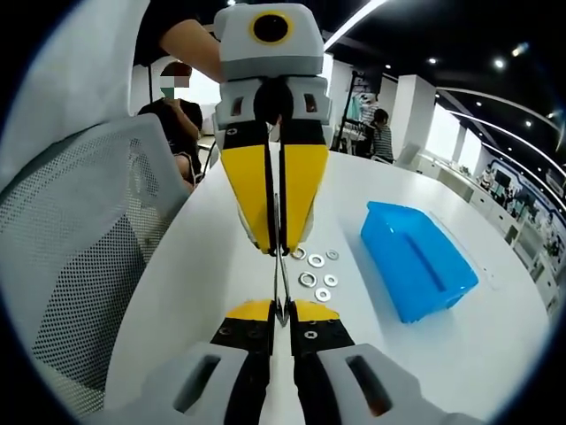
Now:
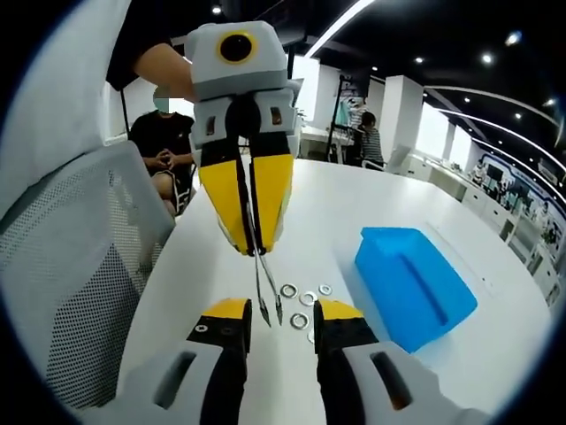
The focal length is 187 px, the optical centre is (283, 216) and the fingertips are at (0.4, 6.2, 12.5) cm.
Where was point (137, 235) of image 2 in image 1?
[152, 204]
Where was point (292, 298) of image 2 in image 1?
[301, 259]
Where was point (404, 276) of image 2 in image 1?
[409, 254]
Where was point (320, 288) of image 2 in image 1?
[327, 253]
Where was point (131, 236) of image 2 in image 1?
[145, 205]
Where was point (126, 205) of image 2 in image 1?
[144, 175]
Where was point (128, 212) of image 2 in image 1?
[145, 182]
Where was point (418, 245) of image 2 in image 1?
[422, 226]
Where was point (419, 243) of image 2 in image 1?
[423, 223]
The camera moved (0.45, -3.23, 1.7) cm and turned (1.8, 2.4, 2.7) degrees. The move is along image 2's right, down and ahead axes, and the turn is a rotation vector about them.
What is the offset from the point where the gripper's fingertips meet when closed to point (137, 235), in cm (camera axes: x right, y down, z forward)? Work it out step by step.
Match in image 1: (152, 204)
Lens distortion: too large to triangulate
Depth ≈ 21.0 cm
Right of the camera ≈ -21.3 cm
Down from the camera ≈ 2.7 cm
From the fingertips = (right, down, depth) - fingertips = (-21.3, 2.7, 21.0) - (0.4, 6.2, 12.5) = (-21.7, -3.5, 8.5) cm
Between the fingers? no
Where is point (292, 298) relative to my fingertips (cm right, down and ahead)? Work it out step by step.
Match in image 1: (301, 259)
Lens distortion: too large to triangulate
Depth ≈ 18.9 cm
Right of the camera ≈ 1.0 cm
Down from the camera ≈ 8.9 cm
From the fingertips = (right, down, depth) - fingertips = (1.0, 8.9, 18.9) - (0.4, 6.2, 12.5) = (0.6, 2.7, 6.4) cm
Between the fingers? no
